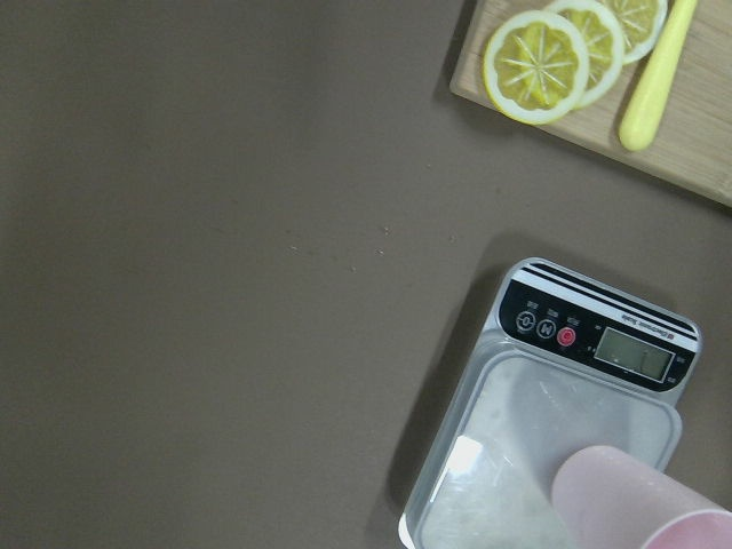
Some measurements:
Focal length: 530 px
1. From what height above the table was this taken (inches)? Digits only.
12.4
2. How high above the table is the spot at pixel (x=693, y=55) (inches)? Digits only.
0.7
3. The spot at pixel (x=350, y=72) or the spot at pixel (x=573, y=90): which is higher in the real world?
spot at pixel (x=573, y=90)
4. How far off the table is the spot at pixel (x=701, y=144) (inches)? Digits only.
0.7
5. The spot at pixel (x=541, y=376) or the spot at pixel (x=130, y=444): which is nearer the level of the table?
spot at pixel (x=130, y=444)
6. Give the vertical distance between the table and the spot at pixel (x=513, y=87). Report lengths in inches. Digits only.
0.9
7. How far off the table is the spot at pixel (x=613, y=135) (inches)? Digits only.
0.7
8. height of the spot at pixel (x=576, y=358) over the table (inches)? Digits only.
0.9
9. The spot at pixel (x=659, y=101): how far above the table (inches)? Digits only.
1.0
